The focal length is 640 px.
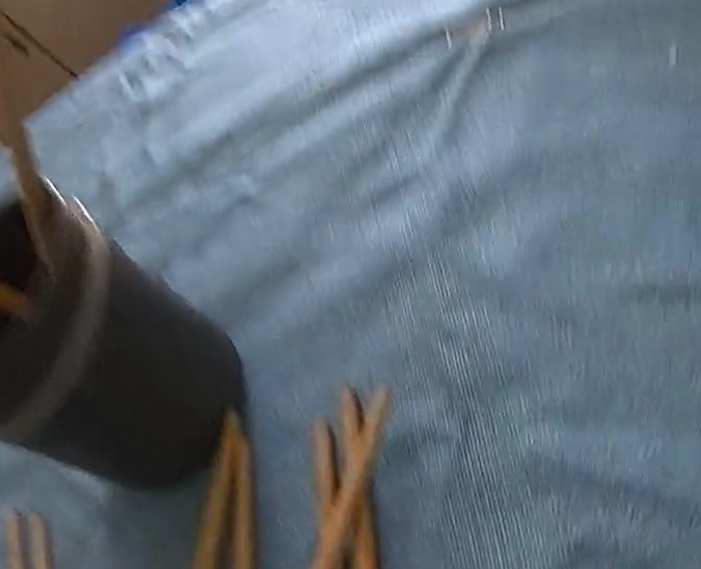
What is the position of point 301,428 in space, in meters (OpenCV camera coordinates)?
(-0.017, 0.049, 0.215)

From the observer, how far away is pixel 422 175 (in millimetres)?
251

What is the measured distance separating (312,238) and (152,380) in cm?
9.3

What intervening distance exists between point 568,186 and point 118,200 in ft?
0.804

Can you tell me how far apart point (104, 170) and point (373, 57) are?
0.180 metres

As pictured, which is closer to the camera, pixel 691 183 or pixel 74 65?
pixel 691 183

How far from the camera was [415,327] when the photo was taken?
0.215 m

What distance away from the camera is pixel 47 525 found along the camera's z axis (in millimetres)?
249

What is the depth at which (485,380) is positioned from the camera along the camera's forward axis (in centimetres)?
19.4

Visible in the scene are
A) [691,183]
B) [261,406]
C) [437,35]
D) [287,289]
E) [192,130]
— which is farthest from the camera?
[192,130]

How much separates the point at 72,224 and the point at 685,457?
0.185 meters

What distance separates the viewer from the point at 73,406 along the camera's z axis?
0.172 metres

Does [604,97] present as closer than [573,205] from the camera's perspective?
No

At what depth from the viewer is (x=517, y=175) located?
231mm

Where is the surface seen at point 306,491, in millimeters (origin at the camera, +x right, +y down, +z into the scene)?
(-15, 68, 201)

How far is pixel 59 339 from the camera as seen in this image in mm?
162

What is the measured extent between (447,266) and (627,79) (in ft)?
0.368

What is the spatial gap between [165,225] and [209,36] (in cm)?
17.2

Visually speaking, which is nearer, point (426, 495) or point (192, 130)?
point (426, 495)

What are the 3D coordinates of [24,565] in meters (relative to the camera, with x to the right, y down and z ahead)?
(-0.152, 0.119, 0.243)

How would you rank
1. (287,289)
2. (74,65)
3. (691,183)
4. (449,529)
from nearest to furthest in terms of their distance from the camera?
(449,529) < (691,183) < (287,289) < (74,65)

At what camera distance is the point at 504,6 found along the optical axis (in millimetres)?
290

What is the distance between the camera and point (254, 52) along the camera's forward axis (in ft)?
1.202
